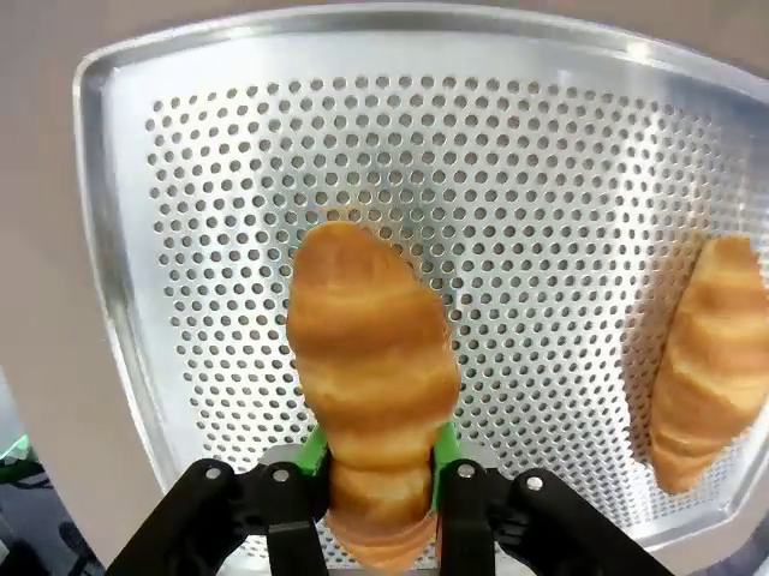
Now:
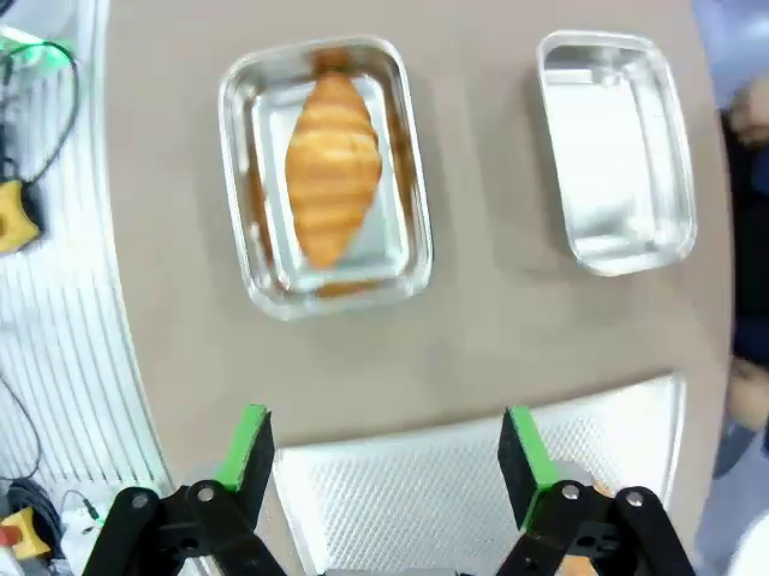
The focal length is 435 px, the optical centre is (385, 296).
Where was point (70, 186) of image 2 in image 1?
out of view
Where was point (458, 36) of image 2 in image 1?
out of view
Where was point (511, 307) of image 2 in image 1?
out of view
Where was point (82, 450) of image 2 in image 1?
out of view
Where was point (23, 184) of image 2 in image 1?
out of view
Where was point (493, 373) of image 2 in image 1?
out of view
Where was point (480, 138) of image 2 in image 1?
out of view
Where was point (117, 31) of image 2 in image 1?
out of view
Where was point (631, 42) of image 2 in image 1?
out of view
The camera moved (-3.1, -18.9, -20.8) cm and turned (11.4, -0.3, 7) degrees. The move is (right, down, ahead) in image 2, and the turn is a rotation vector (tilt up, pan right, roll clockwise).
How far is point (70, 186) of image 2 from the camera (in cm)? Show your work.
In image 1: out of view, so can't triangulate
Depth by eye ≈ 44.5 cm
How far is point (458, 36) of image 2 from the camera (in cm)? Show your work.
In image 1: out of view, so can't triangulate
Depth by eye ≈ 31.3 cm
